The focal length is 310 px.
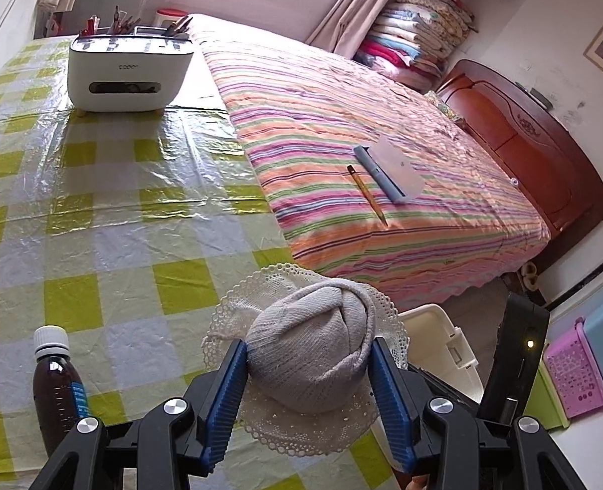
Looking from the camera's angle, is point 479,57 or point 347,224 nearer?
point 347,224

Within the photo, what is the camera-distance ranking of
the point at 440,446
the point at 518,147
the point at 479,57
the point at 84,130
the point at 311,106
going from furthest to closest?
the point at 479,57 → the point at 518,147 → the point at 311,106 → the point at 84,130 → the point at 440,446

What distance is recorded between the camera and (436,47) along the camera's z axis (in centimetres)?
212.1

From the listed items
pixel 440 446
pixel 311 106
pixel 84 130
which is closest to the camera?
pixel 440 446

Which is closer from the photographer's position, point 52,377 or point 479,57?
point 52,377

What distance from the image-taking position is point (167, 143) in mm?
405

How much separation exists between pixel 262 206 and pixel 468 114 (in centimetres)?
234.6

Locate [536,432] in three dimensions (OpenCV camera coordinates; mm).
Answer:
(62, 47, 51)

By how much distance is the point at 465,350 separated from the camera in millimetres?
399

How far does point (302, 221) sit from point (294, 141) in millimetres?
193

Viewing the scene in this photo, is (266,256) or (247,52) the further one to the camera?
(247,52)

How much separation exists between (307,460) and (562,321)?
1514 mm

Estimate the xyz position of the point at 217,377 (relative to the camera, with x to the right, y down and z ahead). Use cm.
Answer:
(-2.6, 4.1, 8.7)

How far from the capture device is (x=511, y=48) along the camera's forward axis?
1.70 metres

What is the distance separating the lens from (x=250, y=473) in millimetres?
190

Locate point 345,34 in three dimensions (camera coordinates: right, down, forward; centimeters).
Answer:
(39.0, -193.9, 232.1)

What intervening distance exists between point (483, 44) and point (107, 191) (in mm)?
2981

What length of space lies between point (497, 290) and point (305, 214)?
169.1cm

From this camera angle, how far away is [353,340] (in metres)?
0.11

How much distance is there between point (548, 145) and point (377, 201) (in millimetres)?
2045

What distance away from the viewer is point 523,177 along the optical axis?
1713 millimetres

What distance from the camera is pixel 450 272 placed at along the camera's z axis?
32.37 inches

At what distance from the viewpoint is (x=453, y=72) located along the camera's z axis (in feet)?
7.11
